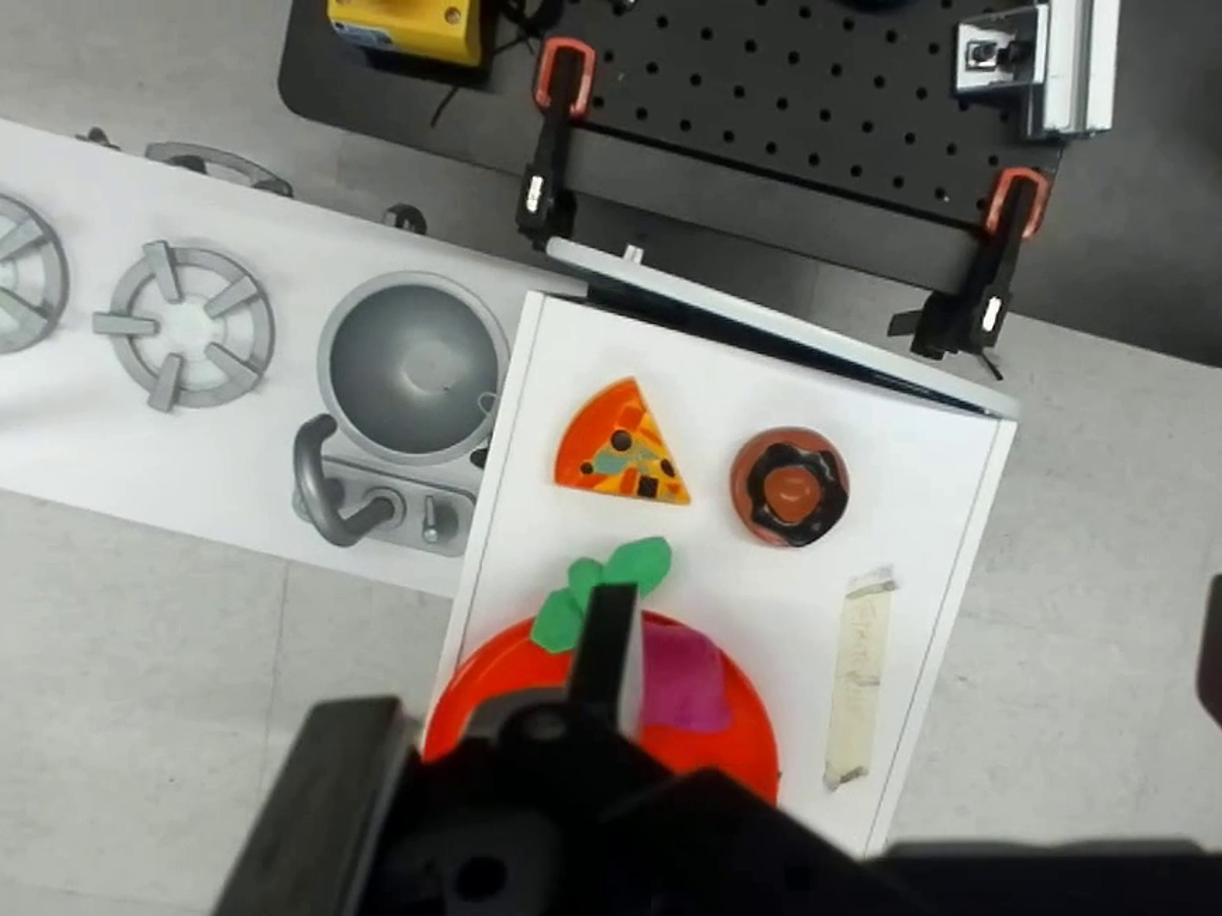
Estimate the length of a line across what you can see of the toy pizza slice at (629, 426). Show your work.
True size ≈ 5.6 cm
Endpoints: (620, 494), (636, 383)
Size in pixels = √((636 - 620)² + (494 - 383)²) = 112 px
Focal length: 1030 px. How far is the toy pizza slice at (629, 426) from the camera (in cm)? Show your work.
Depth = focal length × true size / size in pixels = 1030 × 5.6 / 112 = 51.5 cm
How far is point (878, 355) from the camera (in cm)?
47.2
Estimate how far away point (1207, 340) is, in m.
0.64
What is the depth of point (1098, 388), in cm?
140.1
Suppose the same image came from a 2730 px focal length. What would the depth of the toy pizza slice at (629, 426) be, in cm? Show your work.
Depth = focal length × true size / size in pixels = 2730 × 5.6 / 112 = 136.5 cm
